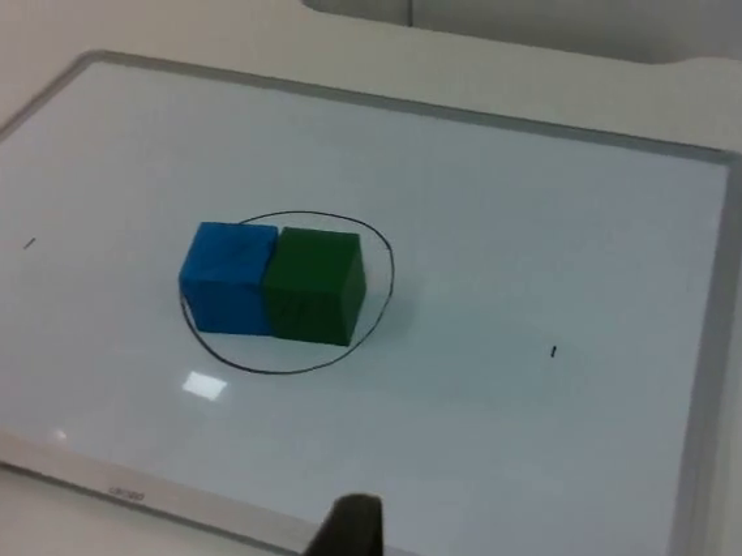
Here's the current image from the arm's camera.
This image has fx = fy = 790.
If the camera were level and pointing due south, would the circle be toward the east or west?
east
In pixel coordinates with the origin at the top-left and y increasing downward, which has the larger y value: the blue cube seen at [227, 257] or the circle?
the circle
